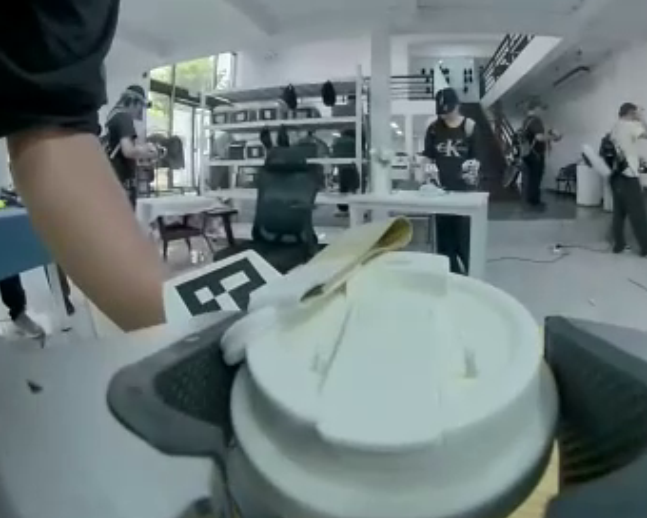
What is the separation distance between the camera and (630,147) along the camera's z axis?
1.657 metres

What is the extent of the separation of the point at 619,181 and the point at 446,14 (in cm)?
278.1

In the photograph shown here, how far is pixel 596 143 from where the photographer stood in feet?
9.608

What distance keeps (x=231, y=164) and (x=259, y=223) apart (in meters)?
1.607

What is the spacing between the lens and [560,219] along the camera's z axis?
8.909 ft

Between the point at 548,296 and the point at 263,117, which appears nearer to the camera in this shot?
the point at 548,296

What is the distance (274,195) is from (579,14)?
3840 millimetres

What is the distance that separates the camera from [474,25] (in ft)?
7.412

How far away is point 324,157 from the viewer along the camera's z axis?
3064 millimetres

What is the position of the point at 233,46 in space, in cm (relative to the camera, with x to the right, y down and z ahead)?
(-146.3, -287.2, 342.7)

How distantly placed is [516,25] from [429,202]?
2.843 metres

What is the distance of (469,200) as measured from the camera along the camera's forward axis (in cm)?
149.1

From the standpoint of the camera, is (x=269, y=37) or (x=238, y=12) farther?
(x=269, y=37)

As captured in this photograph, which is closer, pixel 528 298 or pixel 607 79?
pixel 528 298

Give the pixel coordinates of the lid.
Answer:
[391, 389]

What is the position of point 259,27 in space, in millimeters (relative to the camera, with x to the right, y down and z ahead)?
(-978, -2797, 2937)

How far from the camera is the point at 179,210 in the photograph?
280.0 centimetres

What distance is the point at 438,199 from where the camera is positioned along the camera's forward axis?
5.301 ft
